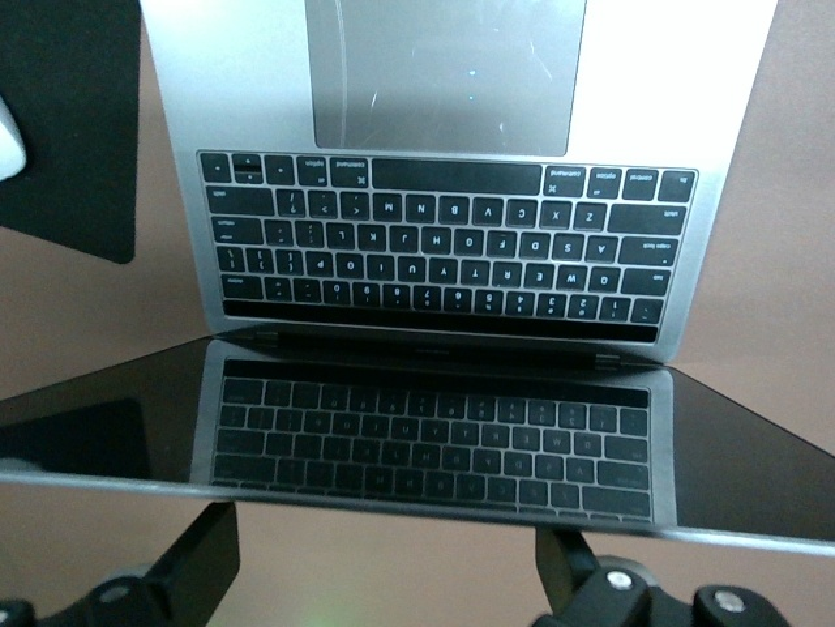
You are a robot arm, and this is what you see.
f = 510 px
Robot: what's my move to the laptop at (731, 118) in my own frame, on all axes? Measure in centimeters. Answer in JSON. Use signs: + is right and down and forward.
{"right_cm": 16.4, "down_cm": -15.4, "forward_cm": 10.0}
